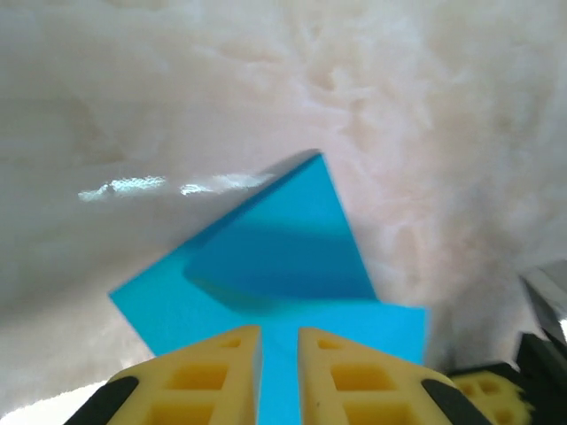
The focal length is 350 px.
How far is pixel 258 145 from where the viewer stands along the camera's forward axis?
4.98 inches

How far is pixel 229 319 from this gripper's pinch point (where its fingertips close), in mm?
42

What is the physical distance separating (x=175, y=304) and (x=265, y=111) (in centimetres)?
7.5

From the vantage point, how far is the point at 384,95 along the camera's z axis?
15.9 centimetres

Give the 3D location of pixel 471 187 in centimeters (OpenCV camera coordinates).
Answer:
(11.8, -1.7, 21.1)

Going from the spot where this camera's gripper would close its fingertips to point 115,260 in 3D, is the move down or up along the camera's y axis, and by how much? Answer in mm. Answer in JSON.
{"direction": "up", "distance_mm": 20}

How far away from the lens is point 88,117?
3.79 inches

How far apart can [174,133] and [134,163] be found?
1.6cm

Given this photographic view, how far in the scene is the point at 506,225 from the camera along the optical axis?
241 mm

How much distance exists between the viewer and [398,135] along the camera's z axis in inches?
6.58

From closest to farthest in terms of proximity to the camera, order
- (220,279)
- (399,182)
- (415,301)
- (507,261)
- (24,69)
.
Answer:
(24,69)
(220,279)
(399,182)
(415,301)
(507,261)

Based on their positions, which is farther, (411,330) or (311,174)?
(411,330)

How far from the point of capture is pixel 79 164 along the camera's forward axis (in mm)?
97

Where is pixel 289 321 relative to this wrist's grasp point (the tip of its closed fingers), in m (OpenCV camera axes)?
(0.004, 0.010, 0.053)

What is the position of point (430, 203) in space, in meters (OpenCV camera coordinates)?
(0.083, -0.007, 0.190)

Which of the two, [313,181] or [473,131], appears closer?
[313,181]

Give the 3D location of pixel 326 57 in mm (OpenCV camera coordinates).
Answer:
(19, -62, 137)

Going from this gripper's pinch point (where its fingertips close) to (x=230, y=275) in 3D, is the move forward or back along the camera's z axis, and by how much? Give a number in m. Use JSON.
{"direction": "forward", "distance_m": 0.035}

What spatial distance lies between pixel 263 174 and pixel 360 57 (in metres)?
0.068

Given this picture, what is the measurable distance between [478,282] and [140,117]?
23.0 centimetres

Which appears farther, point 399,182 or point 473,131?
point 473,131

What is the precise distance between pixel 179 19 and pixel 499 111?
20.1cm

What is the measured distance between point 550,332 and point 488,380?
1.60 inches

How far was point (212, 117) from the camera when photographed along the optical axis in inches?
4.55

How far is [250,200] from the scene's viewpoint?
12.8cm

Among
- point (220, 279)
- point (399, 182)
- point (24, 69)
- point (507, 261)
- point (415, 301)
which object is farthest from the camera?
point (507, 261)

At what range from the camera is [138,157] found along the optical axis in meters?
0.105
